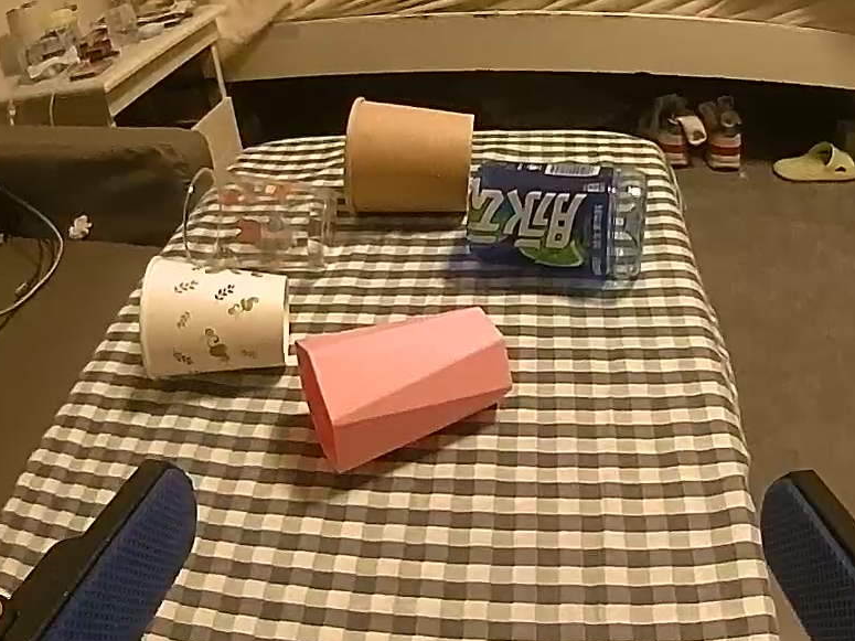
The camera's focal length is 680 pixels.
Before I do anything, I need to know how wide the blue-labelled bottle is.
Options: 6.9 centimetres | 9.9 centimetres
6.9 centimetres
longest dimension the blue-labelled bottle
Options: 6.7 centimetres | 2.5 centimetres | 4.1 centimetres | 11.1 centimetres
11.1 centimetres
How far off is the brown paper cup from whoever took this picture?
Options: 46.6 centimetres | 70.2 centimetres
46.6 centimetres
